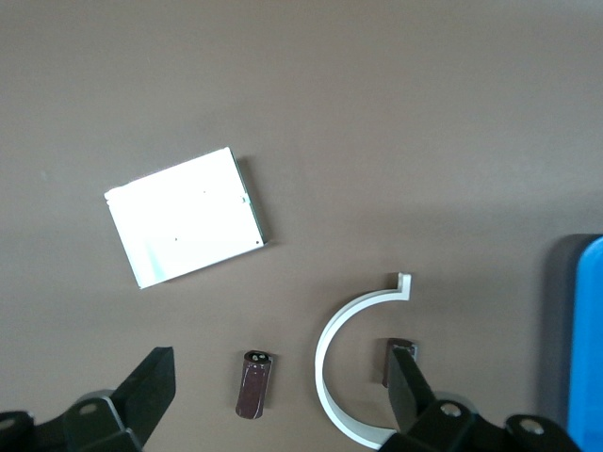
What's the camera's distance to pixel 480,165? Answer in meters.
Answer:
around 0.375 m
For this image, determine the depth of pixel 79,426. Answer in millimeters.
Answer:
around 97 mm
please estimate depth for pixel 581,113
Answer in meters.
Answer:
around 0.369 m
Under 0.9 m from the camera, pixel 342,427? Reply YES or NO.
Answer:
YES
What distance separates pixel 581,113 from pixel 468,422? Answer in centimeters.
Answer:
around 39.8 cm
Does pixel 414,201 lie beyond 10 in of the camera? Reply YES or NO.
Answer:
YES
